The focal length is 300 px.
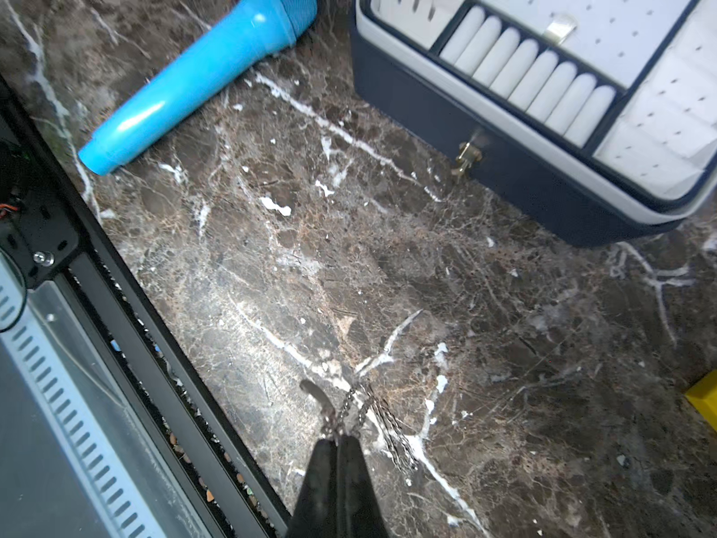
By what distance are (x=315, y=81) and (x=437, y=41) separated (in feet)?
0.386

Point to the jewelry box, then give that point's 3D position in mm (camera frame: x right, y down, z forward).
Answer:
(511, 186), at (113, -57, 237)

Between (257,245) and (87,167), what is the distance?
0.522 feet

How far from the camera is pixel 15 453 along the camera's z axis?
9.51 inches

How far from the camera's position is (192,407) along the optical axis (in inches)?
9.90

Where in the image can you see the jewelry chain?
(389,427)

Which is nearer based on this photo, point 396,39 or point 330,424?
point 396,39

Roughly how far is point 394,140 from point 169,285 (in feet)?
0.759

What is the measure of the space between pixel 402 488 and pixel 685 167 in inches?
10.52

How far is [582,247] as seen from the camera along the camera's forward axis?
0.807ft

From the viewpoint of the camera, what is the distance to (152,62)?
27.4 cm

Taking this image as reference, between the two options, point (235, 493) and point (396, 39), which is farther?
point (235, 493)

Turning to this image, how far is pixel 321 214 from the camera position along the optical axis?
25.9cm

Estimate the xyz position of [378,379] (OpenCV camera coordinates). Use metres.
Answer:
(0.015, 0.085, 0.247)

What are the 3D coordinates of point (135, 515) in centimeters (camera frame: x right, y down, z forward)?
(-19.3, 19.8, 23.7)

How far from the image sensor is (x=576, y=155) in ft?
0.621

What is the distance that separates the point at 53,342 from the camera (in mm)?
250

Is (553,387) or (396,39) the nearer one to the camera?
(396,39)

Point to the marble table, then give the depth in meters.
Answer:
(279,279), 0.255 meters

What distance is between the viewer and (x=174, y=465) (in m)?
0.242
